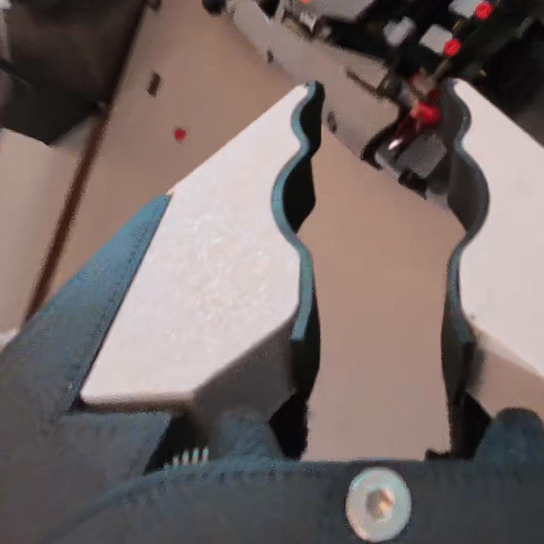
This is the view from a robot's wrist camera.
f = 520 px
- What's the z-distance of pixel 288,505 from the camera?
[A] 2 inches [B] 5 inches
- A
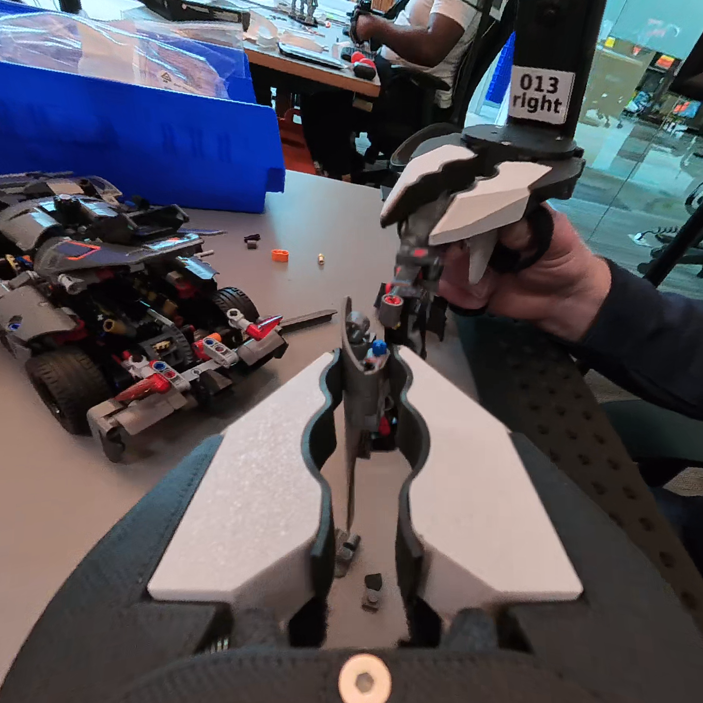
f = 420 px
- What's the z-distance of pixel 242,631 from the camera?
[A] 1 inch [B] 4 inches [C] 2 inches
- C
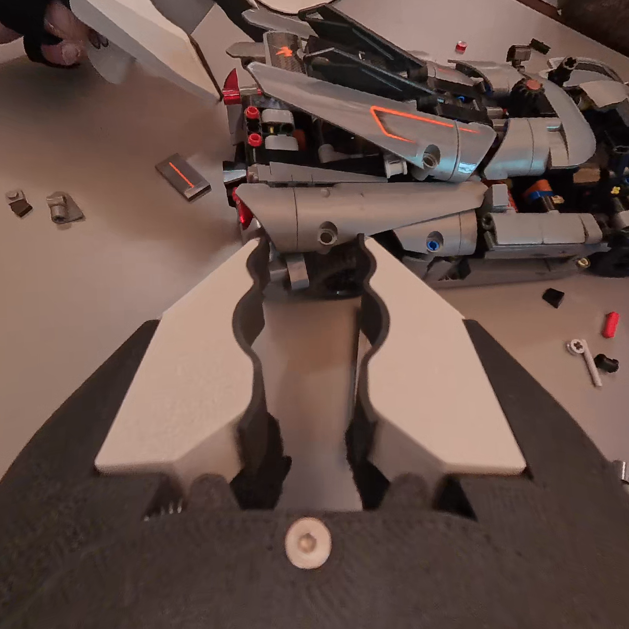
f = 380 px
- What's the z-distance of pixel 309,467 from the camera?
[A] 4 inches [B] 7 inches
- B
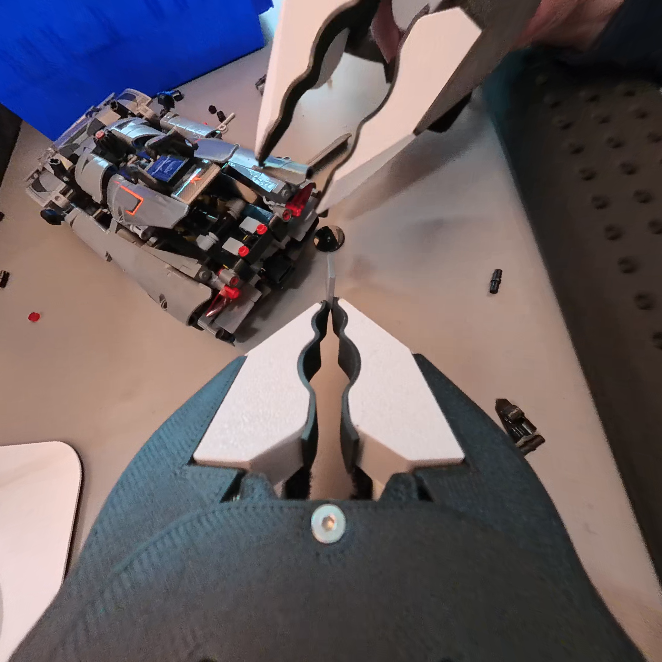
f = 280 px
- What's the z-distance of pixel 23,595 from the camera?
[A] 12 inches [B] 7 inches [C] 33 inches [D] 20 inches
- B
